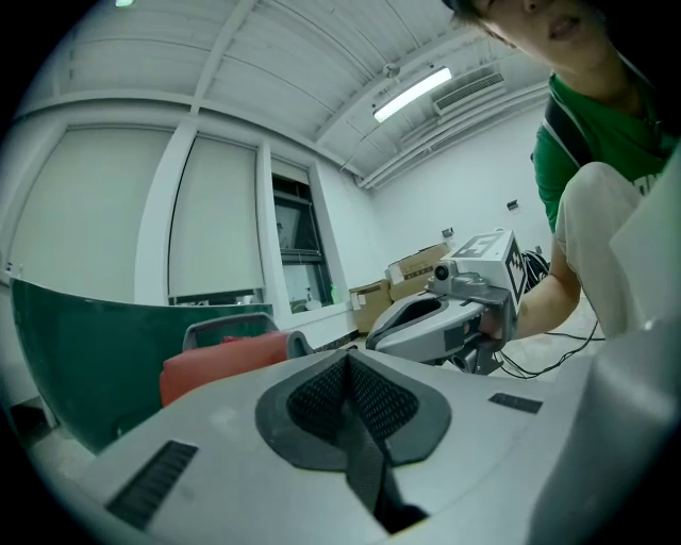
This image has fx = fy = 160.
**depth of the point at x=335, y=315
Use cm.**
Around 163.4 centimeters.

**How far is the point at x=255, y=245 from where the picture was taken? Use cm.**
That's 142.5 centimeters.

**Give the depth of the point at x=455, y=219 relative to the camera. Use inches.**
Somewhere near 88.0 inches.

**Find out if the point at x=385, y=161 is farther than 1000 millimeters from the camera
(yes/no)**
yes

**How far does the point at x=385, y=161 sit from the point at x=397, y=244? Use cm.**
170.9 centimeters or so.

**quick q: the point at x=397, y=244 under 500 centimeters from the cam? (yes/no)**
yes

